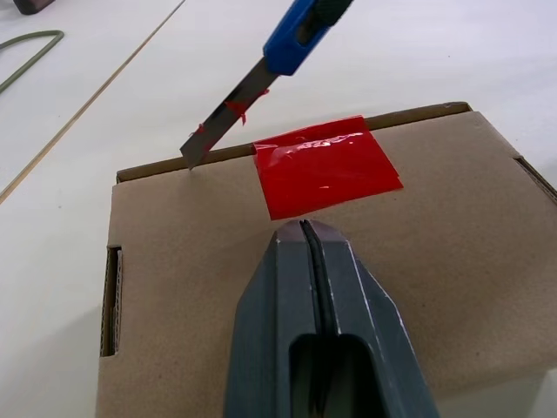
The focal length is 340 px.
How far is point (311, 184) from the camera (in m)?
0.119
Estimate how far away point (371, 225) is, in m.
0.108
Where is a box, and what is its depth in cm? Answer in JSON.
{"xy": [459, 244], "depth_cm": 10.1}
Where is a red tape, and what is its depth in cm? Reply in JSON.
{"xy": [318, 167], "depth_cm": 12.3}
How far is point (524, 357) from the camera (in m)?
0.081
